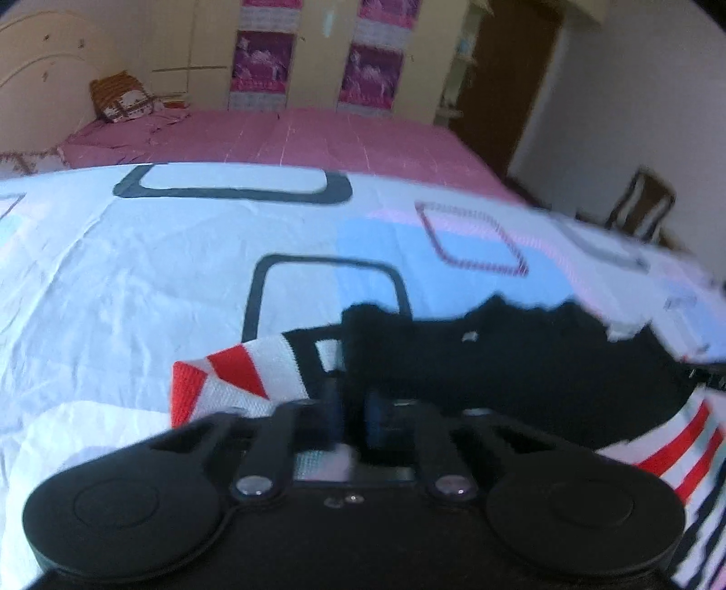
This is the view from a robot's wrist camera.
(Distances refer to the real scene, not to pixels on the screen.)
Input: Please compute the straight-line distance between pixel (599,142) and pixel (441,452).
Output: 3068 mm
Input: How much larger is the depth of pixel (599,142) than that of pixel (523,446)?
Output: 1902 mm
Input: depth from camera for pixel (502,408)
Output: 166 mm
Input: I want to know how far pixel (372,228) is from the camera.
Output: 292 mm
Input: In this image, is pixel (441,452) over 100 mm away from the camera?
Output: no
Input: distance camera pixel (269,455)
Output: 69 mm
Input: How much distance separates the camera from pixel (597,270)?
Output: 359 mm
